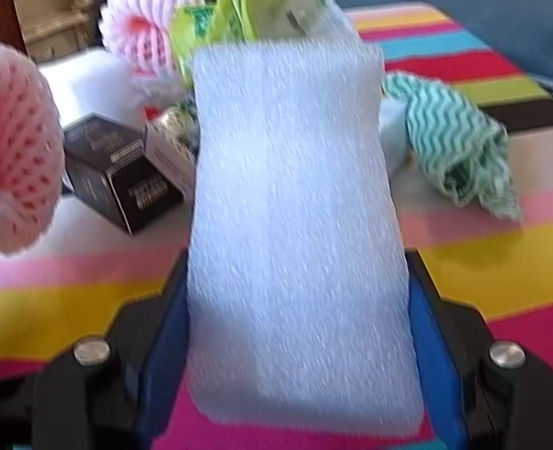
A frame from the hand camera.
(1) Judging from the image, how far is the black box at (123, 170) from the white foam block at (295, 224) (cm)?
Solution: 13.5
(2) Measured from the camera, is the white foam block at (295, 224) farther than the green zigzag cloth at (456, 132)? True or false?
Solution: false
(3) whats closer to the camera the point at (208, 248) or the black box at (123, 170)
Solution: point at (208, 248)
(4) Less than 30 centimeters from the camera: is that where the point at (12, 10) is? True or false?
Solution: false
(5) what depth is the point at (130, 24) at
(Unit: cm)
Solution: 27.3
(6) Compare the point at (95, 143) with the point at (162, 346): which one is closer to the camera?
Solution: point at (162, 346)
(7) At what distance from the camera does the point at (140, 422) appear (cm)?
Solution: 7.1
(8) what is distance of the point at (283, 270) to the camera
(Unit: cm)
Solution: 11.7
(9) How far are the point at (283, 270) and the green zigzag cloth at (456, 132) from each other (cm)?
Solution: 13.5
